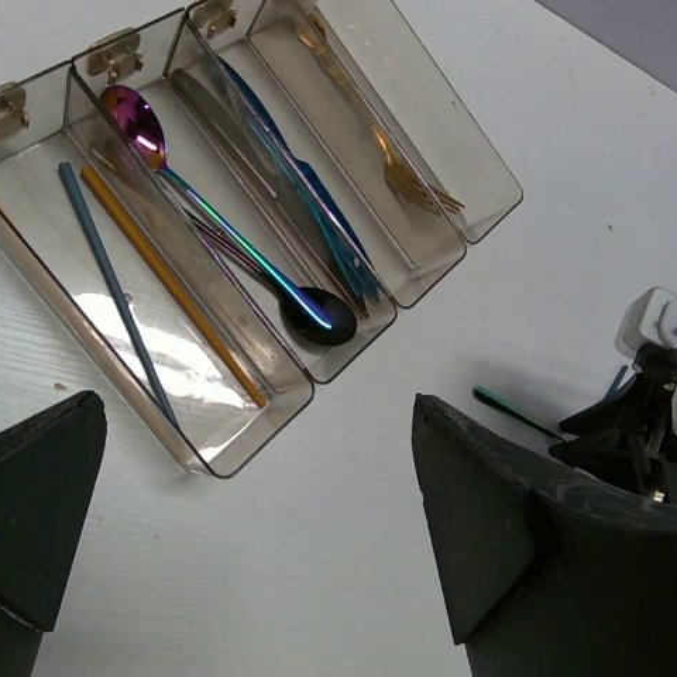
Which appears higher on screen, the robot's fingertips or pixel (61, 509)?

The robot's fingertips.

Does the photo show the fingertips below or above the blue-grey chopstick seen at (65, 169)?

Below.

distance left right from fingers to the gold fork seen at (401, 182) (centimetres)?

Right by 10cm.

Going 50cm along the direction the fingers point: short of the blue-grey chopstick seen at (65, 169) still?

No.

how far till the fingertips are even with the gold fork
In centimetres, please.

30cm.

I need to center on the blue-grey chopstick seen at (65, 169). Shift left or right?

Left.

